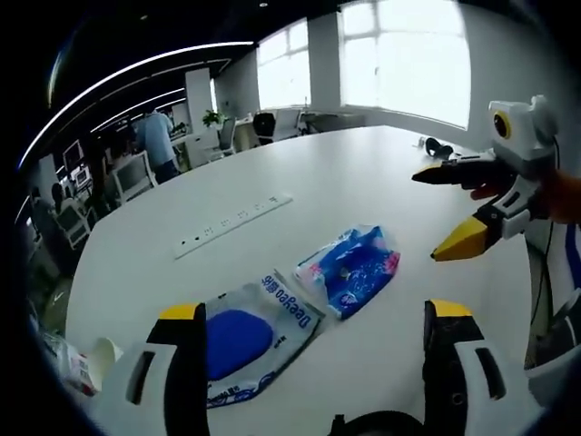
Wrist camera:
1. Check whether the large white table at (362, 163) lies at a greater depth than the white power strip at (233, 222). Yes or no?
yes
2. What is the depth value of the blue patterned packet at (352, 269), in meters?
0.255 m
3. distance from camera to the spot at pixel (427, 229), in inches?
13.0 in
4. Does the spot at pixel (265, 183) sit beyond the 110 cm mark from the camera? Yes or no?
no
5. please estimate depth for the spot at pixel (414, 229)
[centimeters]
33.5 cm
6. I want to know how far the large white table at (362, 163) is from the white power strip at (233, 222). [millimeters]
482 mm
